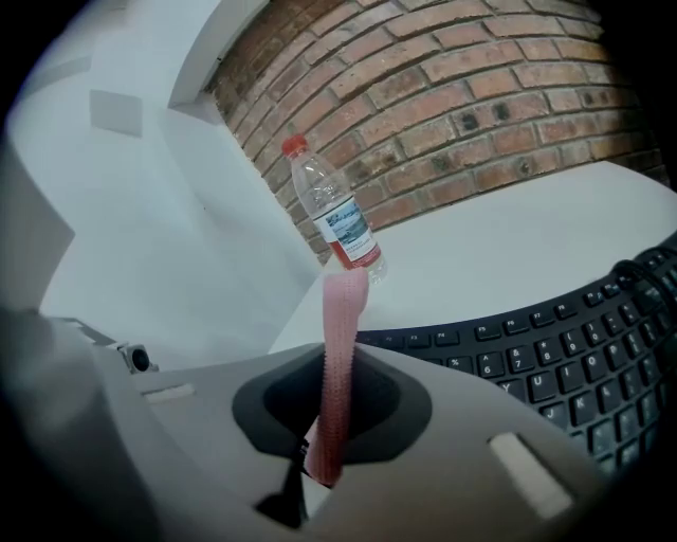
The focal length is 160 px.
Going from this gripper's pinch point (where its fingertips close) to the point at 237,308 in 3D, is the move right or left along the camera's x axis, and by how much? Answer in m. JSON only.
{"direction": "left", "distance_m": 0.240}

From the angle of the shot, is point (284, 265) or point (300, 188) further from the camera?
point (284, 265)

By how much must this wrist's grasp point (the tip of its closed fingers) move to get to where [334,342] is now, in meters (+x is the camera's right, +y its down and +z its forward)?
(0.004, -0.011, -0.022)

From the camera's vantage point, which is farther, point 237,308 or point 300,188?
point 237,308

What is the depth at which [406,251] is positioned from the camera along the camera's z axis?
0.26 m

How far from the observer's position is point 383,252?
0.31 metres

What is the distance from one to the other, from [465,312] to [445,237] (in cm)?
14.7

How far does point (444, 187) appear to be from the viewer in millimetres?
285

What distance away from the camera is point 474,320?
0.297 ft

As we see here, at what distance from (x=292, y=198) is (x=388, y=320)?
0.42m

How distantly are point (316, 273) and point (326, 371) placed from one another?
465mm

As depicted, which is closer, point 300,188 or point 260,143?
point 300,188

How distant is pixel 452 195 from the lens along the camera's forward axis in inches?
11.29

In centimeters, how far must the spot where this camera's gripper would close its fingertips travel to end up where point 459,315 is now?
12.4

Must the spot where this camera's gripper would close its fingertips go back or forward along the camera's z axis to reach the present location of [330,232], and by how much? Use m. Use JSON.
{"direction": "forward", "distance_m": 0.094}

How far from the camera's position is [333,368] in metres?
0.08

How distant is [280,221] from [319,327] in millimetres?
361

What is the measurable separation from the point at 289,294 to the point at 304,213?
0.24 meters

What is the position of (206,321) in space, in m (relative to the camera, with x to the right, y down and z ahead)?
(-0.307, 0.125, 0.298)

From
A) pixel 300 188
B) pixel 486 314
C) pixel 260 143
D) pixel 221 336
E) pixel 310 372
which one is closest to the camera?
pixel 310 372

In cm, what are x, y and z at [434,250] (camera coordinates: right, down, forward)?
(14.5, -2.6, 22.3)

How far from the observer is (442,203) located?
30.5 cm

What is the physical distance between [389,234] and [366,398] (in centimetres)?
33.4

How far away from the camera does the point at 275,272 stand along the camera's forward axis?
1.408 feet

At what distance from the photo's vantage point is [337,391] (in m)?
0.08

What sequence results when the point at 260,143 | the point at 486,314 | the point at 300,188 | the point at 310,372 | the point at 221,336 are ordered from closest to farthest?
the point at 310,372 → the point at 486,314 → the point at 300,188 → the point at 221,336 → the point at 260,143

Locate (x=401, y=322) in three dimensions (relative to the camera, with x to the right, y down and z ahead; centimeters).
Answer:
(6.8, 6.0, 16.3)
